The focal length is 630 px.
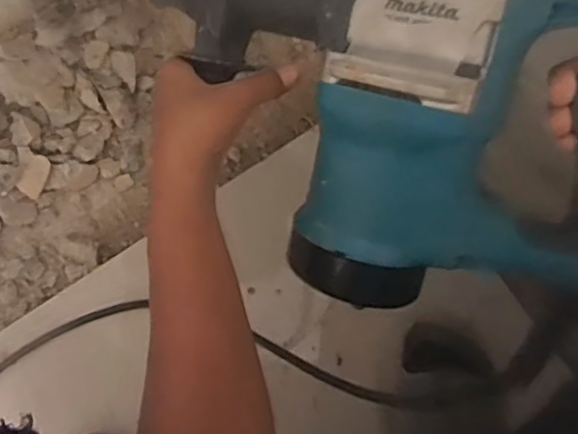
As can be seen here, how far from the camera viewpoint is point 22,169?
649 mm

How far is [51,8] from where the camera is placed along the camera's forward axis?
664 millimetres

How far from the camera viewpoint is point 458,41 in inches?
15.43

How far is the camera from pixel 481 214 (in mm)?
423

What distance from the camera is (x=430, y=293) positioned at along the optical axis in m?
0.715

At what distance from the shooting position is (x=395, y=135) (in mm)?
410

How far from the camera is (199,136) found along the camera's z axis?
1.329 feet

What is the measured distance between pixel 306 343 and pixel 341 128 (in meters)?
0.344

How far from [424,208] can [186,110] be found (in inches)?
6.30

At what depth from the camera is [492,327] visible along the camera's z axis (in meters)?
0.712

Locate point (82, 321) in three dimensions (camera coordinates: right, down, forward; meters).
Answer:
(-0.218, 0.108, 0.658)

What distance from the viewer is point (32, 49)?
0.643 meters

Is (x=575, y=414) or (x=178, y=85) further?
(x=575, y=414)

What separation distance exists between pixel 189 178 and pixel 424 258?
156 millimetres

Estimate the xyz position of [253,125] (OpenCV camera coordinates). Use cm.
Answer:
(-4.3, -10.8, 73.8)

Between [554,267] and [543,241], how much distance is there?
0.015 metres

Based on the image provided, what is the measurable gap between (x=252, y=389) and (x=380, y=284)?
0.383 ft

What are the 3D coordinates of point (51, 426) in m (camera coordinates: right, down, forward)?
(-0.242, 0.209, 0.645)
